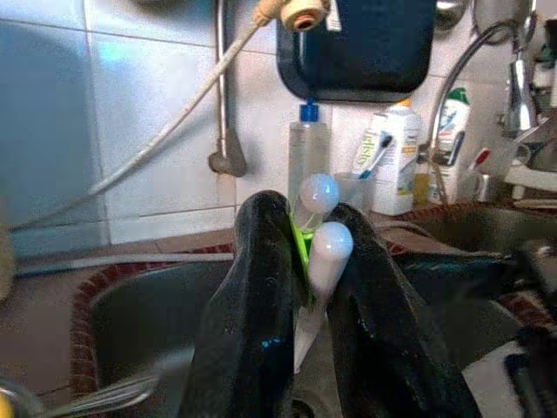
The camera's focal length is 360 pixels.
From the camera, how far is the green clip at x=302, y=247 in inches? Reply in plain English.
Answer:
Looks like 3.2 inches.
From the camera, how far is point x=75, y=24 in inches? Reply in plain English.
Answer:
Looks like 16.7 inches.
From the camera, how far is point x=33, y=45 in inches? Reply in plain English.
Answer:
Looks like 16.0 inches.
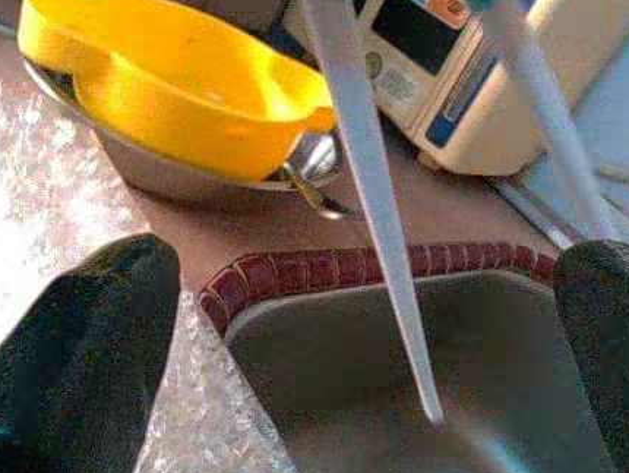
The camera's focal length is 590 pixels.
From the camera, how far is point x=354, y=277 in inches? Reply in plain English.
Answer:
Looks like 11.8 inches.
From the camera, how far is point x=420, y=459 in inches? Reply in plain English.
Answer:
Looks like 16.5 inches.
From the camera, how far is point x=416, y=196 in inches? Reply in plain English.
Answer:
Looks like 15.8 inches.
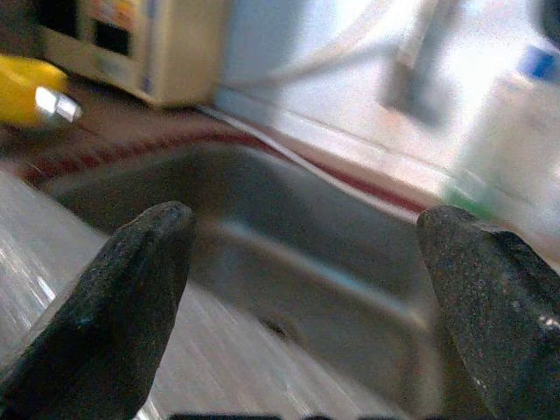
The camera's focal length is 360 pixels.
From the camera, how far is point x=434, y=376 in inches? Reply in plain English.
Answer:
Looks like 15.0 inches.
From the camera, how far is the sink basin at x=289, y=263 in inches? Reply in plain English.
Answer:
Looks like 20.1 inches.
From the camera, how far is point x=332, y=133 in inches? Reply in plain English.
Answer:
Looks like 20.9 inches.
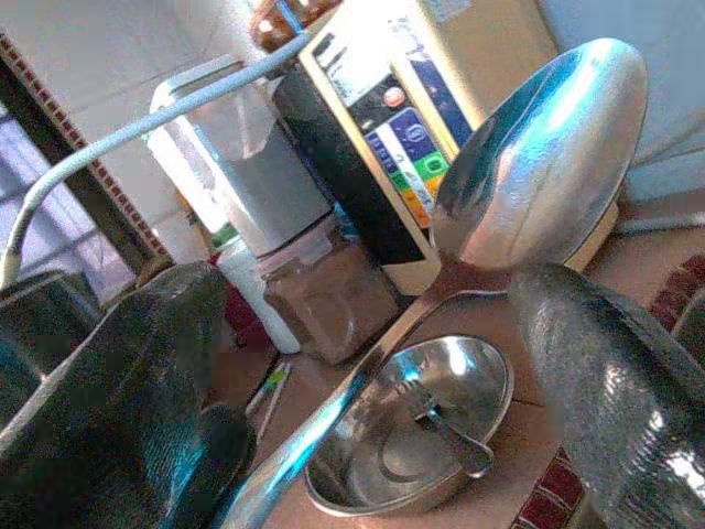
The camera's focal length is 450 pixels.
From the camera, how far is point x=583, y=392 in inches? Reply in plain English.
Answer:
Looks like 2.9 inches.
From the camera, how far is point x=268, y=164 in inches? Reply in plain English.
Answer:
Looks like 19.9 inches.
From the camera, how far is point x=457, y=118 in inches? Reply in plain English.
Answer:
Looks like 12.6 inches.
